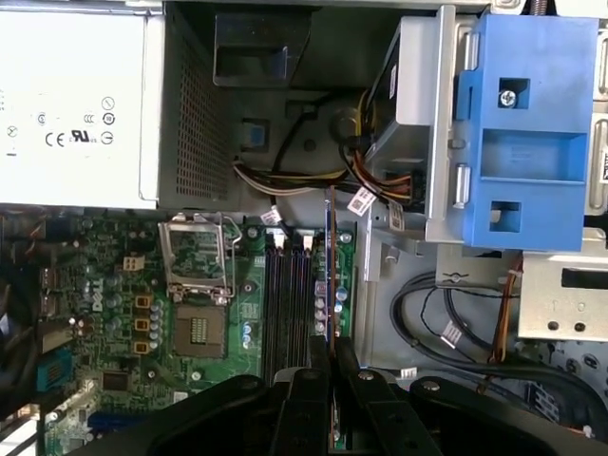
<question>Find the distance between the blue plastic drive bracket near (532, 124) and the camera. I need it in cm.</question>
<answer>13.0 centimetres.</answer>
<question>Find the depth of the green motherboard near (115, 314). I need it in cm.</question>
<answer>29.8 centimetres.</answer>
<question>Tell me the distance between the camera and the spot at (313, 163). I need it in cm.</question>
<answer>29.3 centimetres.</answer>
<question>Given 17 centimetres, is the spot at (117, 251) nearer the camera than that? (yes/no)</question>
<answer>No.</answer>
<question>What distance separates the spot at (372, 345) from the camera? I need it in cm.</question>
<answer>30.5 centimetres.</answer>
